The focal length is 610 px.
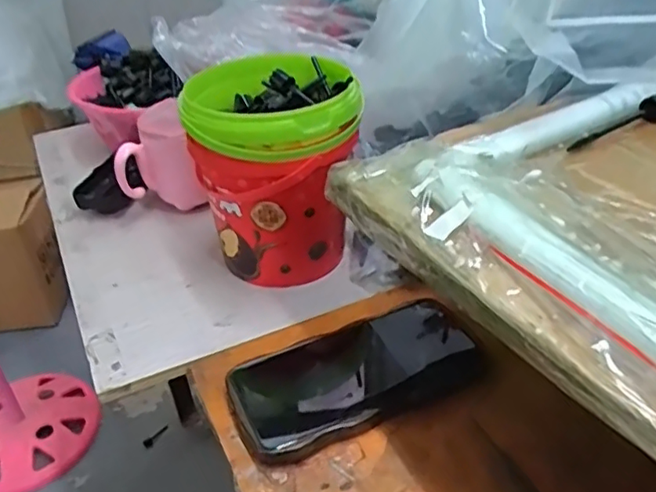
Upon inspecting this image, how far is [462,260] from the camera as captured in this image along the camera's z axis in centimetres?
29.1

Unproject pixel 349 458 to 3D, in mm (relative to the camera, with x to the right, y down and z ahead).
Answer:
(12, 126, 364)

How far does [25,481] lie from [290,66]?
108.4cm

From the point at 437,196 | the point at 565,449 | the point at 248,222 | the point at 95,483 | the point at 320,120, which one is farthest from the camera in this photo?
the point at 95,483

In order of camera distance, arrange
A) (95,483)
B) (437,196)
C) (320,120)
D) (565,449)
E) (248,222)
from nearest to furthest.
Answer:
(437,196)
(565,449)
(320,120)
(248,222)
(95,483)

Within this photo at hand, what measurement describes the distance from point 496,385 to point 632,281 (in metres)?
0.157

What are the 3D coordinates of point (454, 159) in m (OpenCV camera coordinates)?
(0.069, -0.047, 0.339)

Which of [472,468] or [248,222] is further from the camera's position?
[248,222]

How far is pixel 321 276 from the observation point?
511mm

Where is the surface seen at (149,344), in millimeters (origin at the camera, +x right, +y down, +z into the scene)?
(-133, 73, 451)

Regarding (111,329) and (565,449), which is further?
(111,329)

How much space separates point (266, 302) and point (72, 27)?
117.8cm

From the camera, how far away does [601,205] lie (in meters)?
0.321

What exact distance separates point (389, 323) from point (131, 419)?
3.007 ft

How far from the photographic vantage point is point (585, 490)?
333 mm

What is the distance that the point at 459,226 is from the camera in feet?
0.994

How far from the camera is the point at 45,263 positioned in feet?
5.062

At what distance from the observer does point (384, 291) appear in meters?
0.484

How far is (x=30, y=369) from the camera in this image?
5.354ft

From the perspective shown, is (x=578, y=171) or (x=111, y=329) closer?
(x=578, y=171)

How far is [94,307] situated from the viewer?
0.487 m

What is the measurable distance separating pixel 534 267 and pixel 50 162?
0.592 metres

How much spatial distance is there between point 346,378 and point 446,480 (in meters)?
0.228
